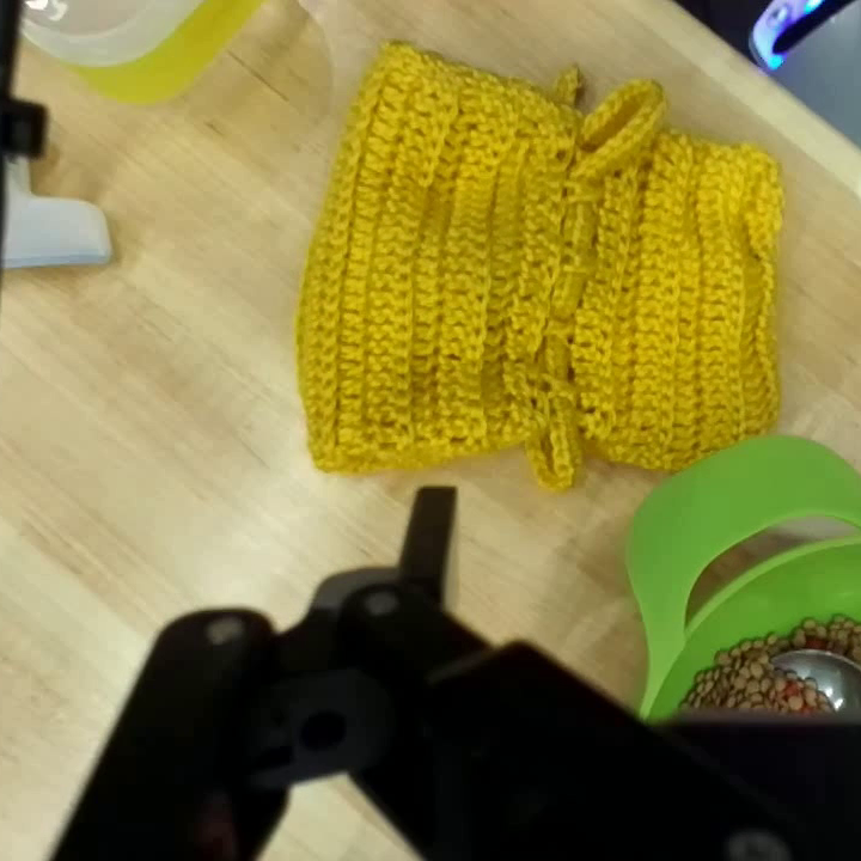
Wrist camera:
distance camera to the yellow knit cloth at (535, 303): 34.9 cm
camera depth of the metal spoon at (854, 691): 36.0 cm
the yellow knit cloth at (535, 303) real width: 18.9 cm
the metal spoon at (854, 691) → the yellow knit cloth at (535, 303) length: 20.5 cm
